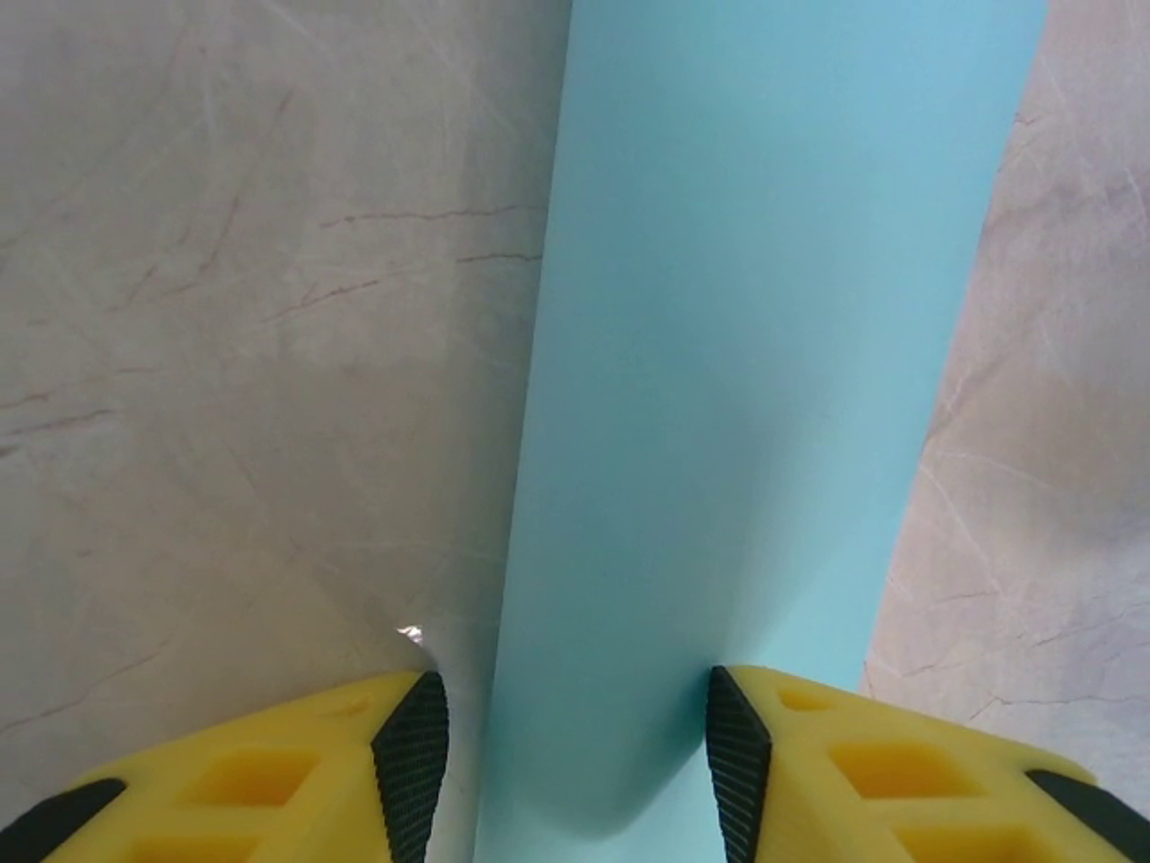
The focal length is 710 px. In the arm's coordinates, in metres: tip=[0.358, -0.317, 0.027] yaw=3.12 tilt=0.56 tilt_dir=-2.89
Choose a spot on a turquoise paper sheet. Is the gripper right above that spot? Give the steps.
Turquoise paper sheet: at (777, 166)
Going straight down, the gripper lands at: (554, 683)
Gap right in the picture: about 0.032 m
Gap up in the picture: about 0.067 m
Picture right, in the arm's axes = (cos(yaw), sin(yaw)) = (cos(3.12), sin(3.12)) = (-1.000, 0.022)
Picture up, in the arm's axes = (-sin(yaw), cos(yaw)) = (-0.022, -1.000)
Move = gap right * picture right + gap up * picture up = 0.032 * (-1.000, 0.022) + 0.067 * (-0.022, -1.000) = (-0.033, -0.066) m
Target = tip + move = (0.358, -0.317) + (-0.033, -0.066) = (0.325, -0.383) m
Length of the move = sqrt((-0.033)^2 + (-0.066)^2) = 0.074 m
Lined up (within 0.02 m)? 0.074 >= 0.02, so no
